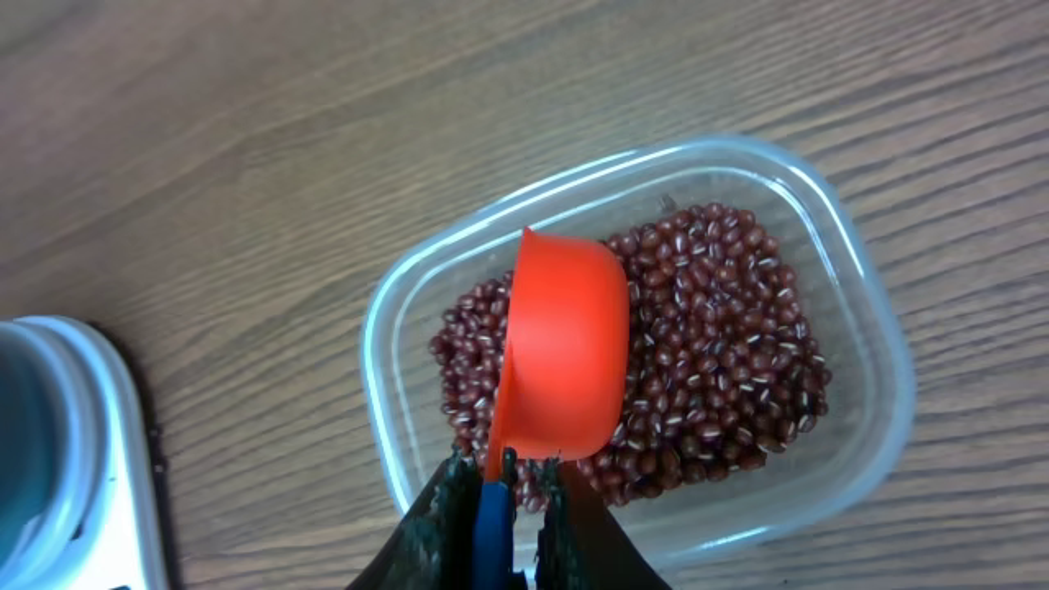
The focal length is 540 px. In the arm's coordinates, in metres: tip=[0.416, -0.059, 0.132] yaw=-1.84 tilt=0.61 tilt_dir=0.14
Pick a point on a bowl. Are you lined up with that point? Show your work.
Bowl: at (708, 518)
Going straight down, the gripper lands at: (607, 412)
Gap right in the picture ~ 0.036 m
Gap up in the picture ~ -0.022 m
Picture right, in the arm's axes = (cos(yaw), sin(yaw)) = (cos(-1.84), sin(-1.84)) = (-0.266, -0.964)
Picture up, in the arm's axes = (-sin(yaw), cos(yaw)) = (0.964, -0.266)
Move = gap right * picture right + gap up * picture up = 0.036 * (-0.266, -0.964) + (-0.022) * (0.964, -0.266) = (-0.031, -0.029) m
Target = tip + move = (0.416, -0.059) + (-0.031, -0.029) = (0.385, -0.088) m
Length of the move = sqrt((-0.031)**2 + (-0.029)**2) = 0.042 m
Lined up (within 0.02 m)? 0.042 >= 0.02, so no
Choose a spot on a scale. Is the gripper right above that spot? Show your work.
Scale: at (89, 548)
Going straight down, the gripper lands at: (607, 412)
Gap right in the picture ~ -0.263 m
Gap up in the picture ~ -0.078 m
Picture right, in the arm's axes = (cos(yaw), sin(yaw)) = (cos(-1.84), sin(-1.84)) = (-0.266, -0.964)
Picture up, in the arm's axes = (-sin(yaw), cos(yaw)) = (0.964, -0.266)
Move = gap right * picture right + gap up * picture up = -0.263 * (-0.266, -0.964) + (-0.078) * (0.964, -0.266) = (-0.005, 0.274) m
Target = tip + move = (0.416, -0.059) + (-0.005, 0.274) = (0.411, 0.215) m
Length of the move = sqrt((-0.005)**2 + 0.274**2) = 0.274 m
Lined up (within 0.02 m)? 0.274 >= 0.02, so no
